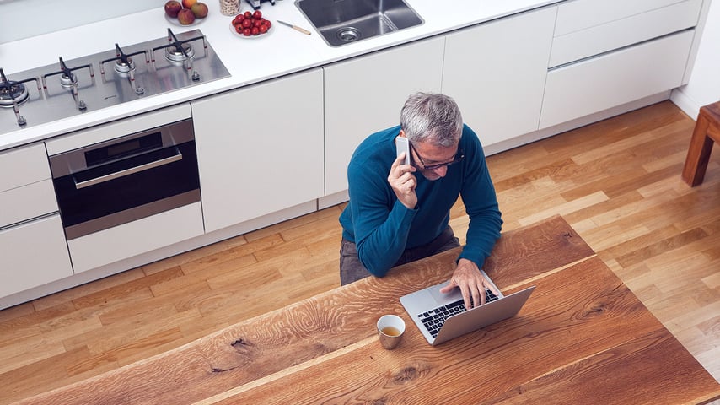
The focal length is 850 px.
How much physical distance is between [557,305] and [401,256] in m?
0.68

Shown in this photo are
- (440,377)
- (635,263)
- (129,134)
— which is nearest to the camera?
(440,377)

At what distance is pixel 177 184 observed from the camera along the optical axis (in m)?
3.59

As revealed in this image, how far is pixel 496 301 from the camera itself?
232 cm

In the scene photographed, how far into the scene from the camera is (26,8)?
11.5 feet

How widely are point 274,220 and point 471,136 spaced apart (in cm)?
158

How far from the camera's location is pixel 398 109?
3910 millimetres

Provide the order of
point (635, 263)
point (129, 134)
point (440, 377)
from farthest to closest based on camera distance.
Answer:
point (635, 263)
point (129, 134)
point (440, 377)

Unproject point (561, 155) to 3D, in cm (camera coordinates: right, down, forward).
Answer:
(107, -25, 449)

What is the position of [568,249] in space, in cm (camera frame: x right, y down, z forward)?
(67, 15, 272)

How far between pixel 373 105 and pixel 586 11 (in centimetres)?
116

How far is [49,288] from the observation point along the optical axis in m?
3.68

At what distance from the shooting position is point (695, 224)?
13.4ft

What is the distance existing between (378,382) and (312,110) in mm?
1642

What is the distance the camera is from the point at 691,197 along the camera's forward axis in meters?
4.24

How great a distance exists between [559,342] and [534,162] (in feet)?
7.00

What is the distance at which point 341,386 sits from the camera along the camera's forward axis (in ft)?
7.54

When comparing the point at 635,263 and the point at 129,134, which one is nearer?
the point at 129,134

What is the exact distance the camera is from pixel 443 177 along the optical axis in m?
2.70

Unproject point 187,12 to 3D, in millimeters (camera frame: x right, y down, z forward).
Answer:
(-736, -812, 3613)

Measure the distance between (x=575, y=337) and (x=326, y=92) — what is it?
5.46ft

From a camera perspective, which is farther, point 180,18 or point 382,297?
point 180,18

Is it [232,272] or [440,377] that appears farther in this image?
[232,272]
